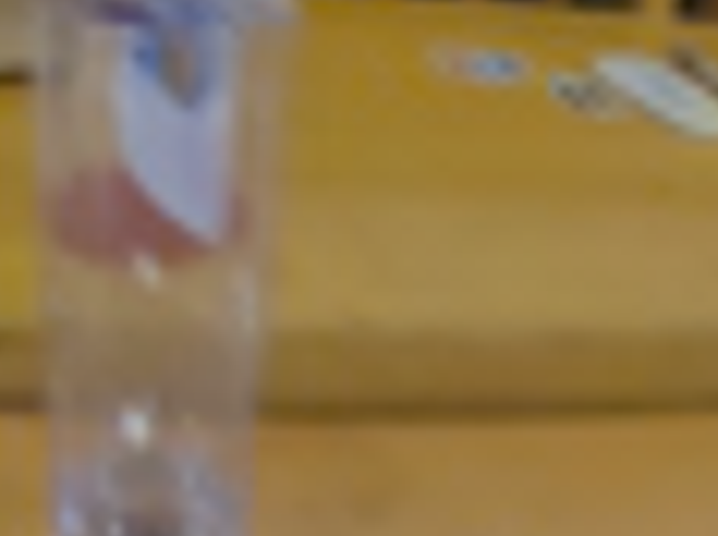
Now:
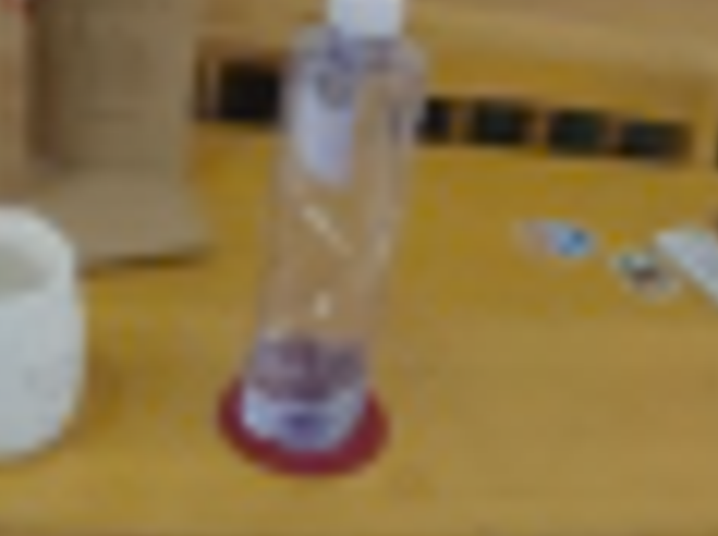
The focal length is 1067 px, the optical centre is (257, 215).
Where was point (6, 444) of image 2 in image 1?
out of view
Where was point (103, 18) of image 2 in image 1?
out of view
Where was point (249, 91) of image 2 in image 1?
out of view
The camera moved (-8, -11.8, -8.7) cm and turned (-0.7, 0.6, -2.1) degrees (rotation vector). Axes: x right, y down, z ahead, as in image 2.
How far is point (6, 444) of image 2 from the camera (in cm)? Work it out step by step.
In image 1: out of view, so can't triangulate
Estimated depth: about 48.7 cm
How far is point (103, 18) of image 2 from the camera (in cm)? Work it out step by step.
In image 1: out of view, so can't triangulate
Estimated depth: about 70.6 cm
